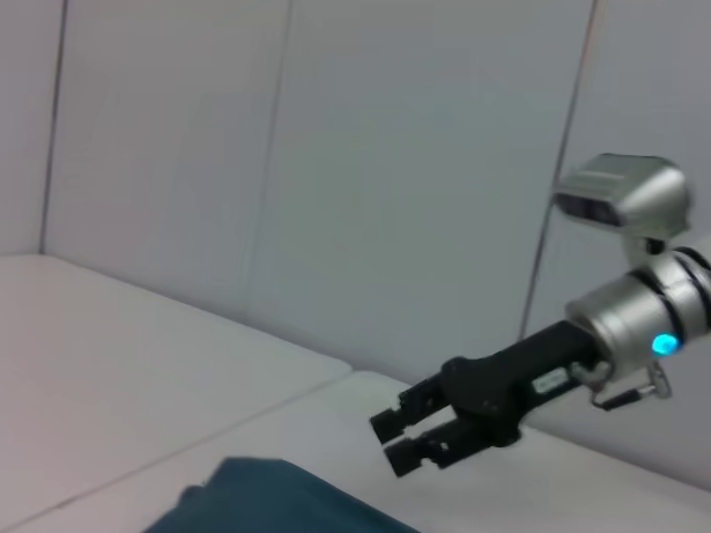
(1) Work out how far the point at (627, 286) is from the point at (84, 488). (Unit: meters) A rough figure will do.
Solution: 0.41
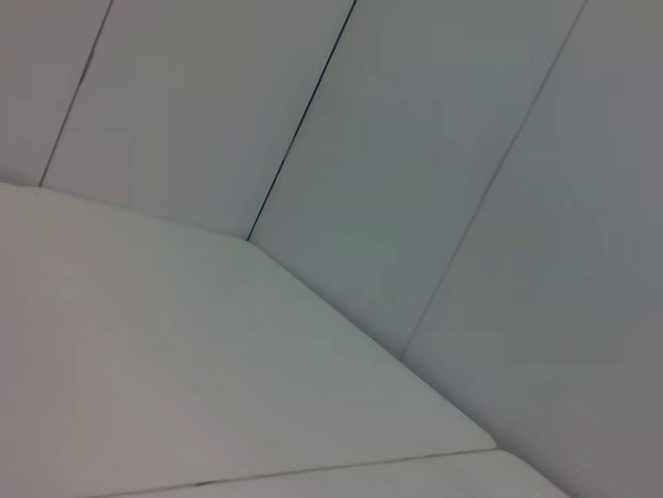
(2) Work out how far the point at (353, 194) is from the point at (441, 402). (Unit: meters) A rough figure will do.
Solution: 0.37
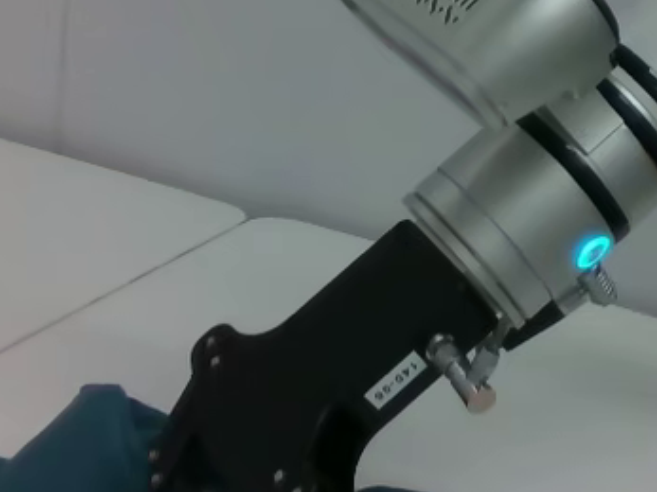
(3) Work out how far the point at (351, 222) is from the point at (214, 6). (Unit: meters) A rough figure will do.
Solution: 0.20
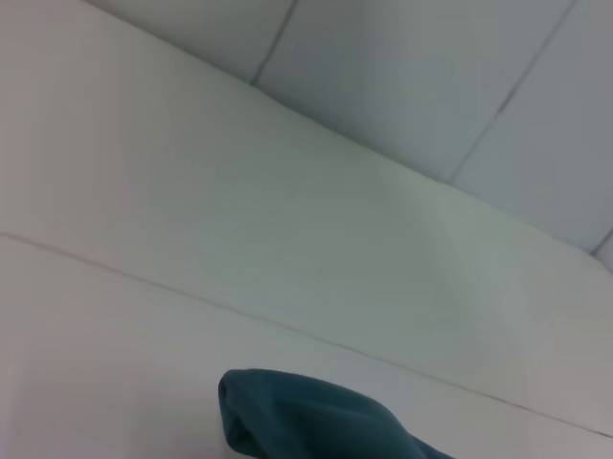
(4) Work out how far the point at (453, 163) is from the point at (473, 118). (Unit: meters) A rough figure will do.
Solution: 0.09
